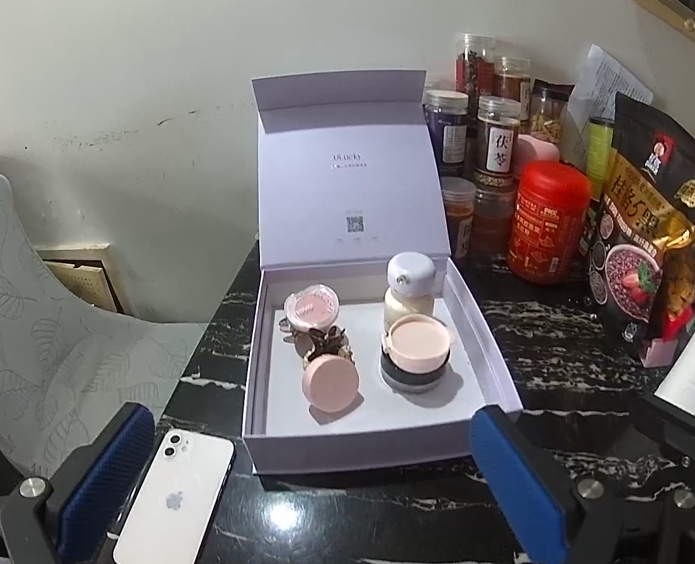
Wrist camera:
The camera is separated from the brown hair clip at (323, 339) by 14.6 inches.
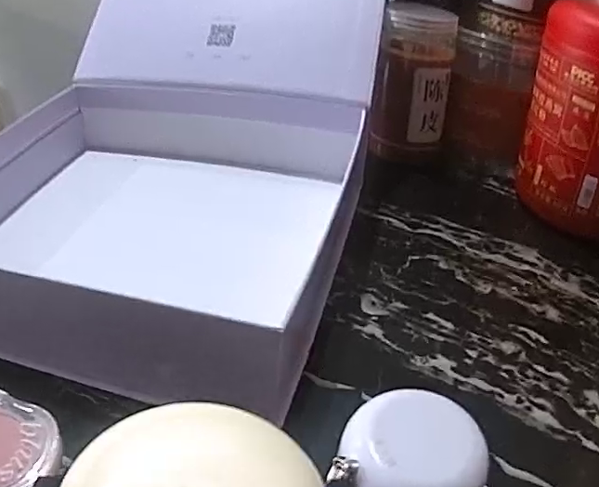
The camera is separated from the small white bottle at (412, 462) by 6.4 inches.
